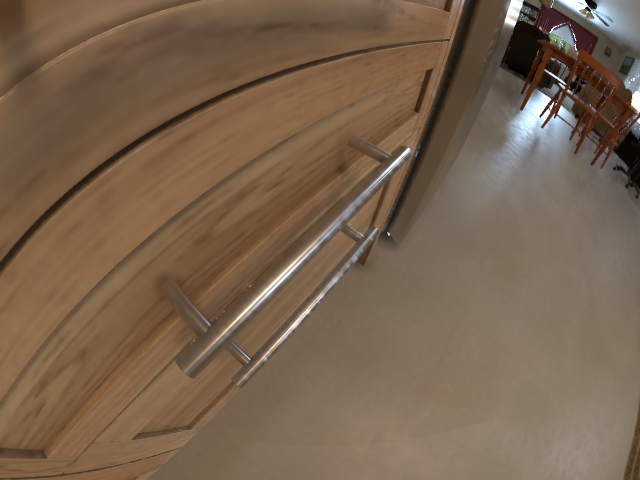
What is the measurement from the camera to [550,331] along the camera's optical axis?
2.009ft

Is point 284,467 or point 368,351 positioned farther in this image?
point 368,351

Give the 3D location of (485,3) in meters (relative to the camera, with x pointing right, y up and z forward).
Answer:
(0.245, 0.349, 0.218)

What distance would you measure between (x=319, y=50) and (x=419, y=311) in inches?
26.28

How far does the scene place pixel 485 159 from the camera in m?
1.101

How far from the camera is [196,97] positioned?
0.073 m

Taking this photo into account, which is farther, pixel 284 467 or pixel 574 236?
pixel 574 236

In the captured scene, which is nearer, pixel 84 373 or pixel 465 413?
pixel 84 373

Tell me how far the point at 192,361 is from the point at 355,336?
560 mm

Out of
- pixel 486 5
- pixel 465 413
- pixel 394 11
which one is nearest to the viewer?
pixel 394 11

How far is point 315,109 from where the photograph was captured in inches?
5.22

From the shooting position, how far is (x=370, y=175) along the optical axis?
0.530 feet

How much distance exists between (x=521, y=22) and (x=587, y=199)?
11.571 ft

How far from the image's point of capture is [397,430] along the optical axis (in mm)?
474

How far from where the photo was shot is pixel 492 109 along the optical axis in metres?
1.554

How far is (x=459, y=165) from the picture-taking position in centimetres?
103.4

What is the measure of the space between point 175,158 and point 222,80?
0.107ft

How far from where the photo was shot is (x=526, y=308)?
2.168 feet

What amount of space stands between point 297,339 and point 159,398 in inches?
17.51

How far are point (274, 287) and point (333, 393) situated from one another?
52.2cm

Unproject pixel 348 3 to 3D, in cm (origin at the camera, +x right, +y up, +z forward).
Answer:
(1.4, 11.7, 9.3)

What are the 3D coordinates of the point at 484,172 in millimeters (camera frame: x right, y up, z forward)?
(768, 315, 1034)

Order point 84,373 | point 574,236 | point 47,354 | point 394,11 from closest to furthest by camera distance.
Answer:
point 47,354 → point 84,373 → point 394,11 → point 574,236
